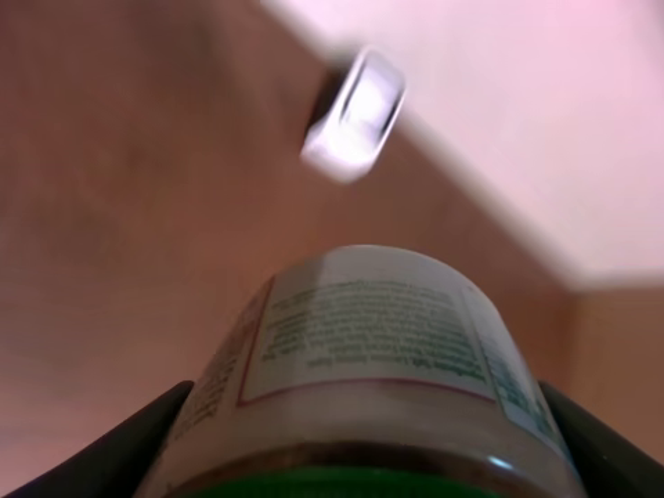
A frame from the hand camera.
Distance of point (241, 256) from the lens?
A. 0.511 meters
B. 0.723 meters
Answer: A. 0.511 meters
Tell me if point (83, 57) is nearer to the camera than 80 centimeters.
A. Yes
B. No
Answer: A. Yes
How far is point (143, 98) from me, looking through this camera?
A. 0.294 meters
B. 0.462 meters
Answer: B. 0.462 meters
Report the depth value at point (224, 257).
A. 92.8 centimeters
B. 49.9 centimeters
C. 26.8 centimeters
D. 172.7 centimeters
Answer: B. 49.9 centimeters
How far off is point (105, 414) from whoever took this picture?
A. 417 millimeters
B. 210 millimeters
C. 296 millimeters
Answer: A. 417 millimeters
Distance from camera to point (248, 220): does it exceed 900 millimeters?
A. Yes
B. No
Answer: B. No
